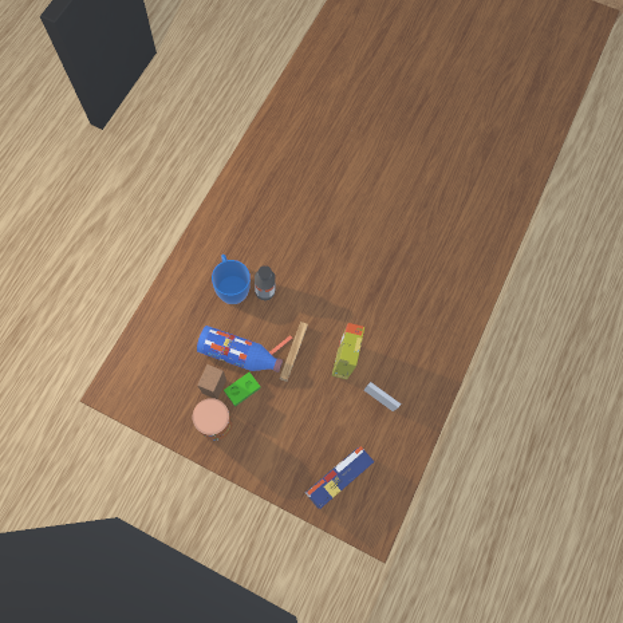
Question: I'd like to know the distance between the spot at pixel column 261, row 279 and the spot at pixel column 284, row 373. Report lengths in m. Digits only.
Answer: 0.213

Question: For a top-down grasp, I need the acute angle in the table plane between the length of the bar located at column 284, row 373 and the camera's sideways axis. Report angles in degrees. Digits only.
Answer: 71

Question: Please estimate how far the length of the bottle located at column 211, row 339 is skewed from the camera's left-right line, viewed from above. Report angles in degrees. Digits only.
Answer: 18

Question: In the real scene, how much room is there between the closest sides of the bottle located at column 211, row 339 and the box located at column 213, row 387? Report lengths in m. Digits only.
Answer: 0.031

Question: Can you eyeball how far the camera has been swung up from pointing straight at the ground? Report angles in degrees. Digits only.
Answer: 21

